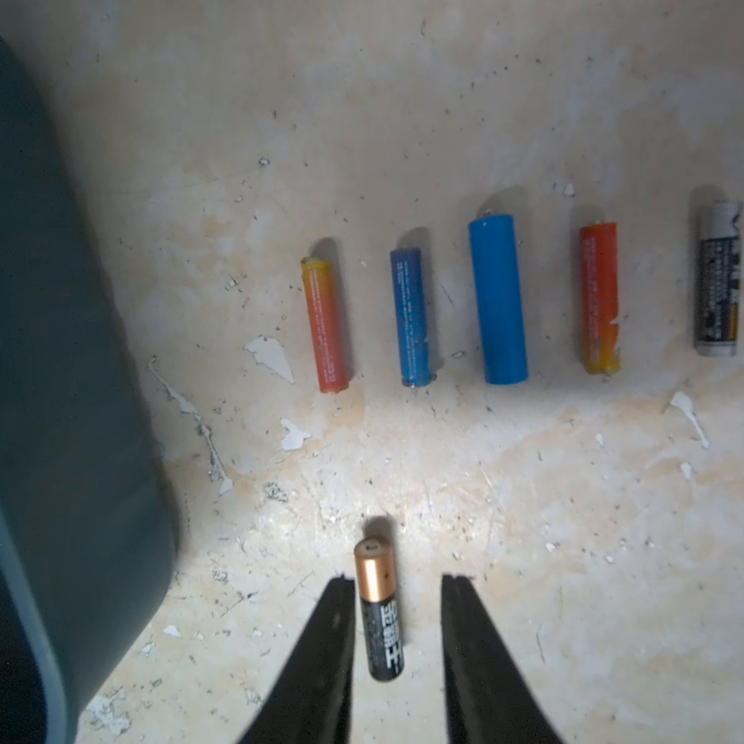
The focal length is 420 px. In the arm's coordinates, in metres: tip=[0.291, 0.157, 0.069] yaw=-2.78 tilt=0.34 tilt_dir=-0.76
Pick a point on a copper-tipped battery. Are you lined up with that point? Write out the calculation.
Copper-tipped battery: at (373, 551)
Going straight down, the gripper lands at: (405, 486)
Gap right in the image ~ -0.011 m
Gap up in the image ~ -0.020 m
Image right, in the arm's axes = (cos(yaw), sin(yaw)) = (cos(-2.78), sin(-2.78)) = (-0.935, -0.354)
Image up, in the arm's axes = (-sin(yaw), cos(yaw)) = (0.354, -0.935)
Move = gap right * image right + gap up * image up = -0.011 * (-0.935, -0.354) + (-0.020) * (0.354, -0.935) = (0.003, 0.023) m
New position = tip + move = (0.291, 0.157) + (0.003, 0.023) = (0.294, 0.180) m
Length of the move = sqrt(0.003**2 + 0.023**2) = 0.023 m
Lined up (within 0.02 m)? 0.023 >= 0.02, so no
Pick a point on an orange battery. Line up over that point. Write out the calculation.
Orange battery: at (315, 270)
Going straight down, the gripper lands at: (405, 486)
Gap right in the image ~ -0.029 m
Gap up in the image ~ 0.072 m
Image right, in the arm's axes = (cos(yaw), sin(yaw)) = (cos(-2.78), sin(-2.78)) = (-0.935, -0.354)
Image up, in the arm's axes = (-sin(yaw), cos(yaw)) = (0.354, -0.935)
Move = gap right * image right + gap up * image up = -0.029 * (-0.935, -0.354) + 0.072 * (0.354, -0.935) = (0.053, -0.057) m
New position = tip + move = (0.291, 0.157) + (0.053, -0.057) = (0.344, 0.100) m
Length of the move = sqrt(0.053**2 + (-0.057)**2) = 0.078 m
Already lined up (within 0.02 m)? 0.078 >= 0.02, so no
